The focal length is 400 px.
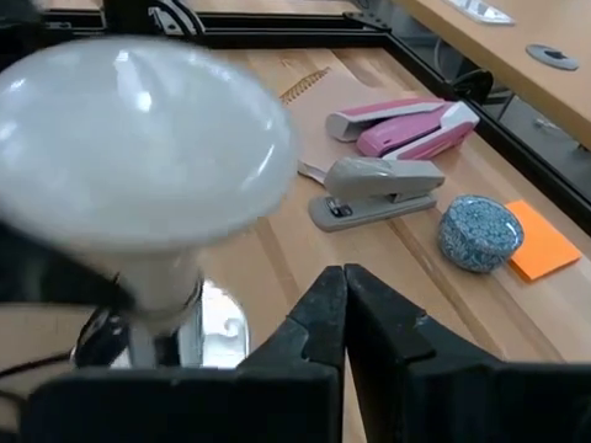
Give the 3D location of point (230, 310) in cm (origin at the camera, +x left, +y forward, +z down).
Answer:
(4.2, 26.3, 5.8)

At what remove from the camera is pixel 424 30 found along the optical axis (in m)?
0.636

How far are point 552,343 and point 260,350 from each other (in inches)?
11.94

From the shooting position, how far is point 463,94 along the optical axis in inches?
19.83

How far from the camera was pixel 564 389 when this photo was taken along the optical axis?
0.113 ft

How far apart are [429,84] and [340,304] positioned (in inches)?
20.60

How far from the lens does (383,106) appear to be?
39.9 cm

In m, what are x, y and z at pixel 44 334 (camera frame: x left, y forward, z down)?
(0.147, 0.238, 0.066)

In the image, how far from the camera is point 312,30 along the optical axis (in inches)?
22.45

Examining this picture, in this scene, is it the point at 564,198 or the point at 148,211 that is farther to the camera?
the point at 564,198

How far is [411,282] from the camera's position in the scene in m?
0.306

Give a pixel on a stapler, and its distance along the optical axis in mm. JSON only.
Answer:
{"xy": [387, 190], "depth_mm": 330}

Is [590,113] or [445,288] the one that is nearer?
[445,288]

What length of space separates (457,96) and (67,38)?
0.463 m

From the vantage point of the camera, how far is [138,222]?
3.36 inches

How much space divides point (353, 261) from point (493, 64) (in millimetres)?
390

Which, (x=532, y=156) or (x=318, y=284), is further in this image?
(x=532, y=156)

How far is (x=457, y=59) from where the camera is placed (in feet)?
1.873
